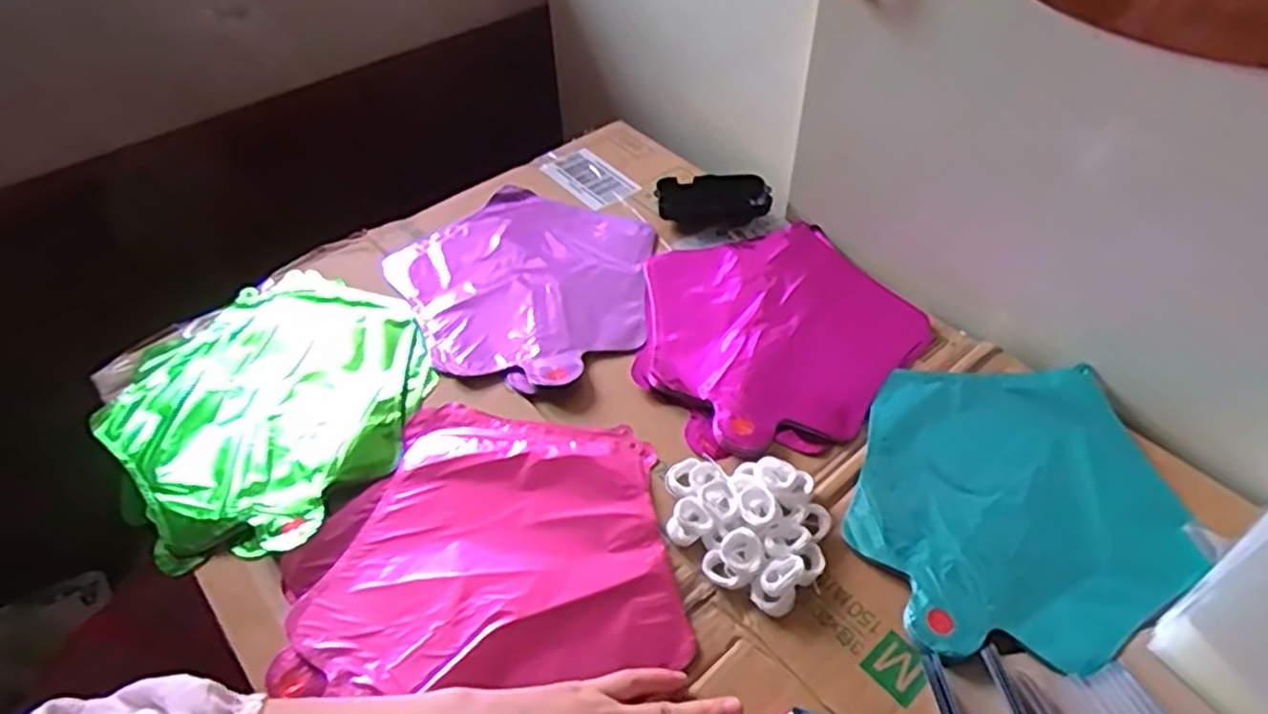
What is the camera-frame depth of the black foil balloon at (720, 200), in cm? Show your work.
Edge pixels: (657, 206), (772, 199)
True size across the view ~ 11.2 cm
Apparent size = sqrt((772 - 657)**2 + (206 - 199)**2) = 115 px
Focal length ~ 750 px
Distance = focal length * true size / apparent size = 750 * 11.2 / 115 = 73.0 cm
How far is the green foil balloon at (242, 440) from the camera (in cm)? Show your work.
Edge pixels: (128, 478), (421, 332)
True size across the view ~ 25.4 cm
Apparent size = sqrt((421 - 128)**2 + (478 - 332)**2) = 327 px
Distance = focal length * true size / apparent size = 750 * 25.4 / 327 = 58.3 cm
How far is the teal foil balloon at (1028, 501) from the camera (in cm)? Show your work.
Edge pixels: (844, 541), (1206, 541)
True size across the view ~ 24.7 cm
Apparent size = 1206 - 844 = 362 px
Distance = focal length * true size / apparent size = 750 * 24.7 / 362 = 51.2 cm
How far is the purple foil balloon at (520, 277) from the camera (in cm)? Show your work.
Edge pixels: (384, 275), (646, 277)
True size across the view ~ 23.3 cm
Apparent size = sqrt((646 - 384)**2 + (277 - 275)**2) = 262 px
Distance = focal length * true size / apparent size = 750 * 23.3 / 262 = 66.7 cm
